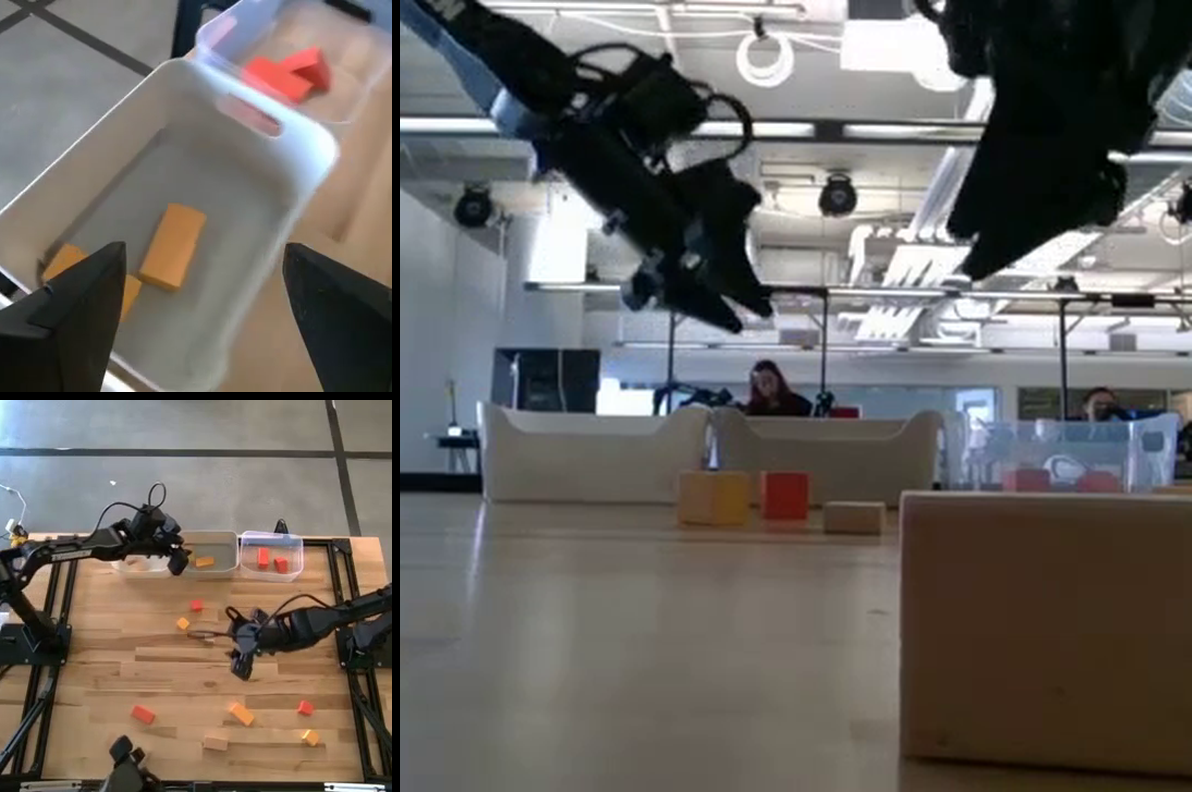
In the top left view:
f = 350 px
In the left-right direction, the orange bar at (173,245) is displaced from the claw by 1.4 centimetres left.
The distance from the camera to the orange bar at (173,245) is 25.7 centimetres.
